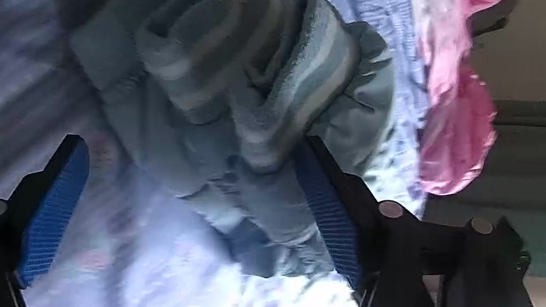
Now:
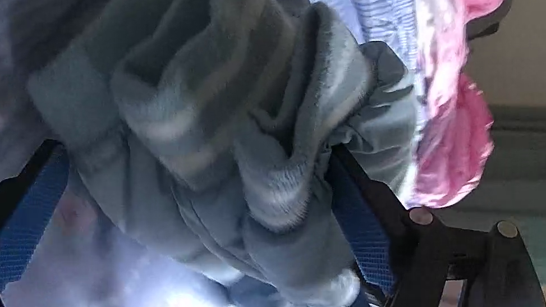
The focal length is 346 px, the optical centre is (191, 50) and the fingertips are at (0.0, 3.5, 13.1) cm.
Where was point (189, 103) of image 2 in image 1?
[190, 52]
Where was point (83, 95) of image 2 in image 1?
[113, 45]
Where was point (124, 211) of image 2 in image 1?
[140, 143]
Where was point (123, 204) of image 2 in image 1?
[139, 136]
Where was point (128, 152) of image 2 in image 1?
[144, 90]
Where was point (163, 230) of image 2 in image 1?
[171, 163]
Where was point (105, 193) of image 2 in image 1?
[125, 124]
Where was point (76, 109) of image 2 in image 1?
[107, 56]
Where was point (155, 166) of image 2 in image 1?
[165, 102]
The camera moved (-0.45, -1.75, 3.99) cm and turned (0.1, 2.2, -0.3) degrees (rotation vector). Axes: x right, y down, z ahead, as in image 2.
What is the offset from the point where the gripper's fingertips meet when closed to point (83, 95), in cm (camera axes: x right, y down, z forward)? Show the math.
Match in image 1: (113, 45)
Lens distortion: small
With the camera's turn undone = (113, 45) rotated by (-0.1, -2.2, 0.3) degrees = (99, 45)
Parallax in y = 45 − 95 = -50 px
Pixels from centre = 45 − 50 = -5 px
Depth = (focal length × move down − pixels from centre × move ahead) ÷ parallax = (346 × (-1.75) − (-5) × 3.99) ÷ (-50) = (-605.5 − (-19.95)) ÷ (-50) = -585.55 ÷ (-50) = 11.7 cm
Right of the camera ≈ -3.8 cm
Down from the camera ≈ 1.6 cm
Offset = (right, down, depth) − fingertips = (-3.8, 1.6, 11.7) − (0.0, 3.5, 13.1) = (-3.8, -1.9, -1.4) cm
Between the fingers? no
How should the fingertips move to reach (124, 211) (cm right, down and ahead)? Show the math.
Match in image 1: (140, 143)
Lens distortion: too large to triangulate
Depth ≈ 12.0 cm
Right of the camera ≈ -2.6 cm
Down from the camera ≈ 6.1 cm
Offset = (right, down, depth) − fingertips = (-2.6, 6.1, 12.0) − (0.0, 3.5, 13.1) = (-2.6, 2.6, -1.1) cm
Between the fingers? no
